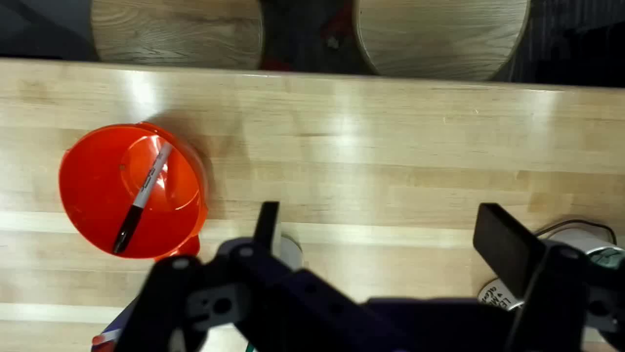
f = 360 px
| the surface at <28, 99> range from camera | 39.9 centimetres |
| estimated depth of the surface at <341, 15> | 120.1 centimetres |
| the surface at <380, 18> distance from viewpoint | 68.1 centimetres |
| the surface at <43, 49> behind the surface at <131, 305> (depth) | 82.1 centimetres |
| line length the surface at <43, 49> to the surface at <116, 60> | 83.7 centimetres |
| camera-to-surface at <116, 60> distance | 67.9 centimetres |
